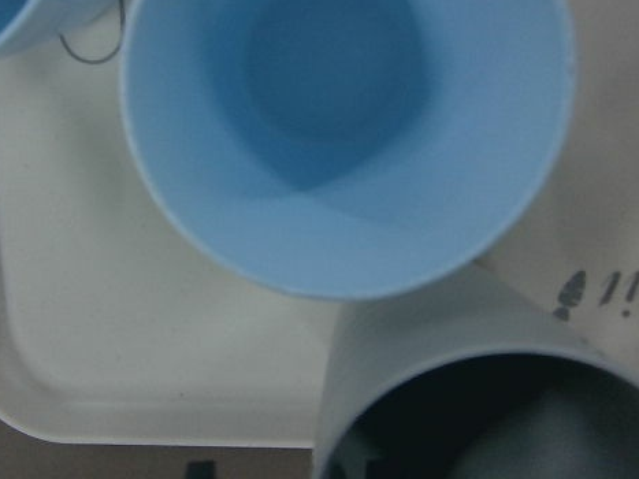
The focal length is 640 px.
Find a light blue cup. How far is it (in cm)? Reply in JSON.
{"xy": [348, 81], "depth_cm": 18.7}
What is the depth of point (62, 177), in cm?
20.2
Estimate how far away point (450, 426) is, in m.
0.196
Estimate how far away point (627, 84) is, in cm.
18.4
